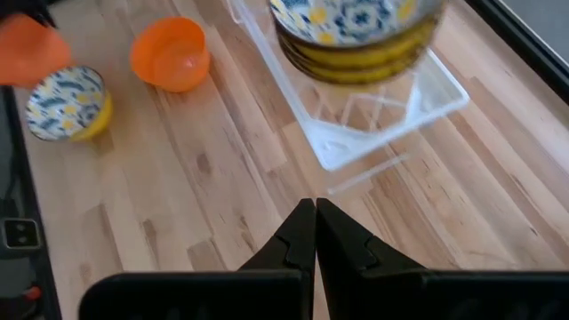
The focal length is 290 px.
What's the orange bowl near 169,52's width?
11.4 cm
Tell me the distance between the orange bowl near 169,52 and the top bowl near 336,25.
34.9 cm
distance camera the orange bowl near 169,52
47.1 cm
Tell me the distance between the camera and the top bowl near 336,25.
22.4 cm
